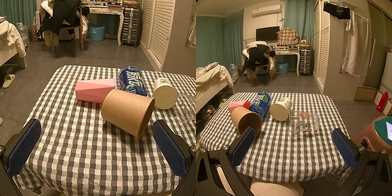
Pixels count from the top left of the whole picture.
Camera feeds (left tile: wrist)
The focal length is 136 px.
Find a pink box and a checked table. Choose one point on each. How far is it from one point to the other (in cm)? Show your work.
Pink box: at (94, 90), depth: about 32.1 cm
Checked table: at (79, 150), depth: about 22.9 cm
Offset in the image plane: about 11.1 cm
Depth offset = 32.1 - 22.9 = 9.2 cm
Straight-line distance = sqrt(offset in the image plane^2 + depth offset^2) = sqrt(11.1^2 + 9.2^2) = 14.4 cm
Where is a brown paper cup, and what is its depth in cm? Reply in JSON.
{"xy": [126, 112], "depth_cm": 23.4}
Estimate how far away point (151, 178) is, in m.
0.179
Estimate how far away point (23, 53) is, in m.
1.402
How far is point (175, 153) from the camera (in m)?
0.067
